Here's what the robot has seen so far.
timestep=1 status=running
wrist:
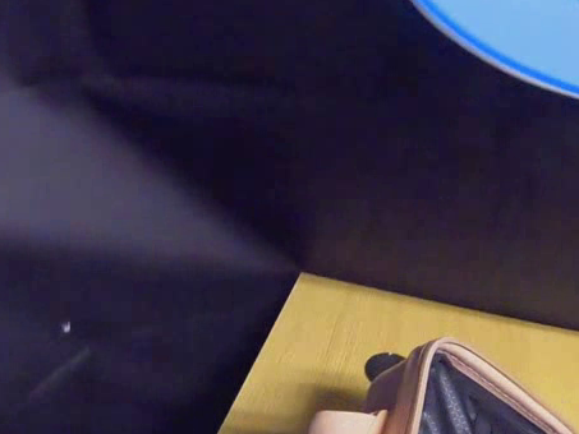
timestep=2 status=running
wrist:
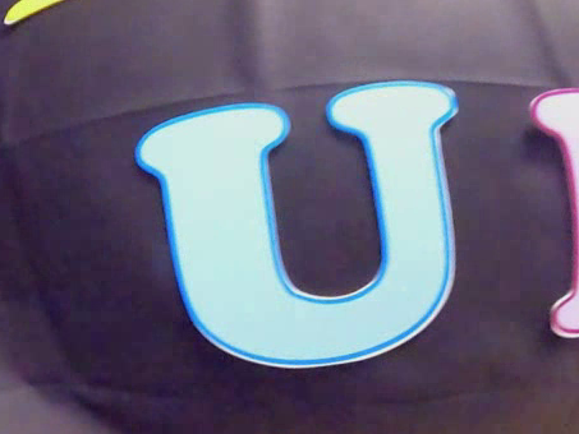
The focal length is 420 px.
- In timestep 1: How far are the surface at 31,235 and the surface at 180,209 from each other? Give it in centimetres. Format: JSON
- {"answer_cm": 16.5}
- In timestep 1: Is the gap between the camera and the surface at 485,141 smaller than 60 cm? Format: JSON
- {"answer": true}
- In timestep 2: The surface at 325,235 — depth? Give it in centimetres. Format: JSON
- {"answer_cm": 42.6}
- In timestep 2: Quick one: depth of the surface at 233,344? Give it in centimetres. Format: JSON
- {"answer_cm": 43.7}
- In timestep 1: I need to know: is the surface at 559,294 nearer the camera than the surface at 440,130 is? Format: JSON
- {"answer": false}
